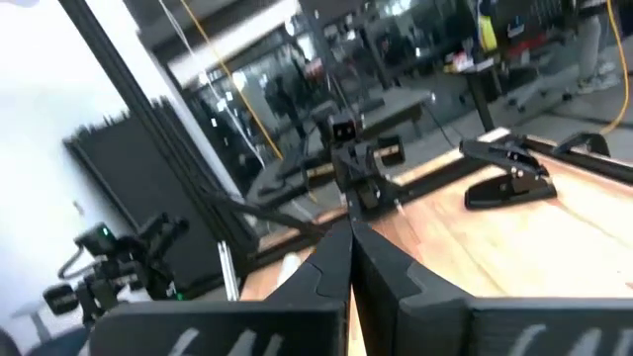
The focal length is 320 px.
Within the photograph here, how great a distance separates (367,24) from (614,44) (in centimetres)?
215.2

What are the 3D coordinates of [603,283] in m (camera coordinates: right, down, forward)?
(0.320, 0.120, 0.365)

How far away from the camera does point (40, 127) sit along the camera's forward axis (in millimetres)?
2607

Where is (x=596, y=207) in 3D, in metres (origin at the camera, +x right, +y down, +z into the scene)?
(0.403, 0.043, 0.470)

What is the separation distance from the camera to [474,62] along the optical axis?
237.1 cm

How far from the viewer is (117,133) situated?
9.254 feet

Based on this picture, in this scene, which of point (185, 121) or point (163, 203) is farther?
point (185, 121)

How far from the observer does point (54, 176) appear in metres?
2.56

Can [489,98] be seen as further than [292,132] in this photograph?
No

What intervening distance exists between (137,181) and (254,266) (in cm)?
248.3

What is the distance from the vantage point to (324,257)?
0.248ft

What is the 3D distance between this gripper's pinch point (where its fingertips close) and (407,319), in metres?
0.06

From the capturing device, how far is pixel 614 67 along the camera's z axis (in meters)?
2.70

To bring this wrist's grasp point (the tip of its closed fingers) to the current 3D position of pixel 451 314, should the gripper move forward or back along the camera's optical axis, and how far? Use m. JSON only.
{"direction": "back", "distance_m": 0.069}

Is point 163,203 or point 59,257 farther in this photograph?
point 163,203

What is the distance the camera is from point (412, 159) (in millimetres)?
3257

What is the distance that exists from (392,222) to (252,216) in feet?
1.06

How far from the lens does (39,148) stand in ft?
8.33

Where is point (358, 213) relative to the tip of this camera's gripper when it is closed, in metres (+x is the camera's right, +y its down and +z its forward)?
(0.076, 0.067, 0.677)

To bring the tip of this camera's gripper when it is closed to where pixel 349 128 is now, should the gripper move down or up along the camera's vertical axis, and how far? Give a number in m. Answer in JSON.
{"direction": "up", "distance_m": 0.110}

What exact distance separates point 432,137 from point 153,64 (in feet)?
10.18

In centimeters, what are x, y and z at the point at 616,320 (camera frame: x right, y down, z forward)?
(3.2, 1.6, 3.5)

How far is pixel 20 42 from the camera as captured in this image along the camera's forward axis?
269.7 cm

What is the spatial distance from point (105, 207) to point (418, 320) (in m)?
3.36

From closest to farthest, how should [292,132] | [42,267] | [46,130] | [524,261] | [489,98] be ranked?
[524,261] → [42,267] → [46,130] → [489,98] → [292,132]

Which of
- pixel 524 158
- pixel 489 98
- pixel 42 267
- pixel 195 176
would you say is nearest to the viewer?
pixel 524 158

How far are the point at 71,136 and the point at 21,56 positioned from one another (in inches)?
29.21
